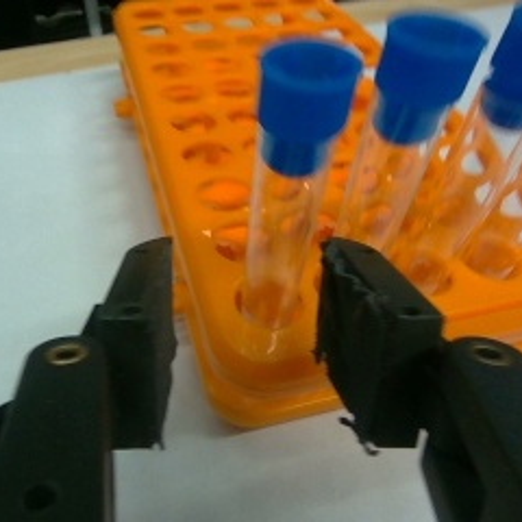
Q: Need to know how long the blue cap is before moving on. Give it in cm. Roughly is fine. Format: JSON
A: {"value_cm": 2}
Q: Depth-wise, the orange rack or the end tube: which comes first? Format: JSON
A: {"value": "end tube"}
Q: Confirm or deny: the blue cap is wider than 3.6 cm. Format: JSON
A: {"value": false}
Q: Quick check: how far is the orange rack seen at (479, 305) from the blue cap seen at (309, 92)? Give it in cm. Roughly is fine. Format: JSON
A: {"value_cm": 9}
